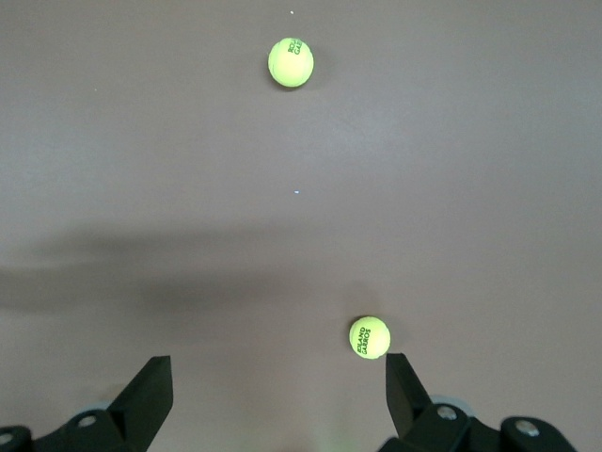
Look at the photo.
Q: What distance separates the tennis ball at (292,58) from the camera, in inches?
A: 20.8 inches.
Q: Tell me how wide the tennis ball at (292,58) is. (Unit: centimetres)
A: 6.7 centimetres.
